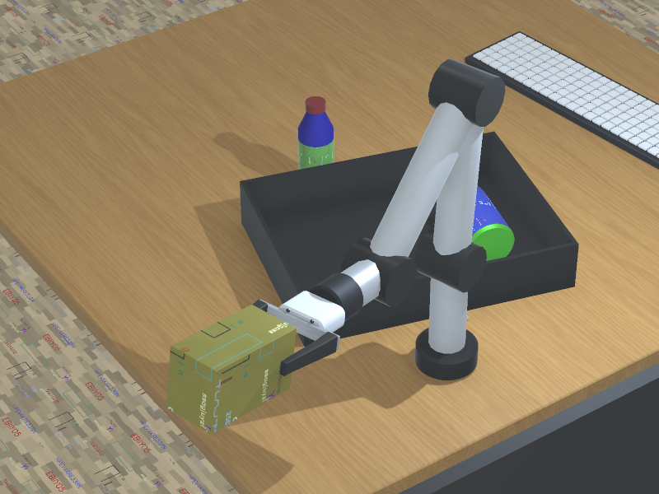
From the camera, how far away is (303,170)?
2648 millimetres

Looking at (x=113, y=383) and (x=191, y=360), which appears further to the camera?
(x=113, y=383)

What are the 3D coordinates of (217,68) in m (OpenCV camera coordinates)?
(-0.186, -0.298, 3.020)

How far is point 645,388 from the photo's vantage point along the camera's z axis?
209.7cm

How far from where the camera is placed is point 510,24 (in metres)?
3.13

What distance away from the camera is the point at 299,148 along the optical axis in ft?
8.81

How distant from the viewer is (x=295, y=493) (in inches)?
87.44

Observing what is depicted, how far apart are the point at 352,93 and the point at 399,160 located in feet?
0.98

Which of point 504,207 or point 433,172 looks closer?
point 433,172

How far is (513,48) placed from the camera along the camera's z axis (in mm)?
3034

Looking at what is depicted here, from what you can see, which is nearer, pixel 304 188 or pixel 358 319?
pixel 358 319

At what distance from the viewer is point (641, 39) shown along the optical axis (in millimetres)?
4398

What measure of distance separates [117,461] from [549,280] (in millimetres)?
1041

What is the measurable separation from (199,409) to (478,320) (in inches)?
25.62

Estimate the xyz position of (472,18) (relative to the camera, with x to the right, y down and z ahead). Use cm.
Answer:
(24.9, -39.8, 314.8)

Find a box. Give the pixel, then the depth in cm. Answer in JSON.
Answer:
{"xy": [229, 368], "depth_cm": 191.8}

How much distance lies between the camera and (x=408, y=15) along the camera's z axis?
3.16 meters

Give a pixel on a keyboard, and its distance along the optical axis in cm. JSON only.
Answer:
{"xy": [575, 93], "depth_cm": 292.0}

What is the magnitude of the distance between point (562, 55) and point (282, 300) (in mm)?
782
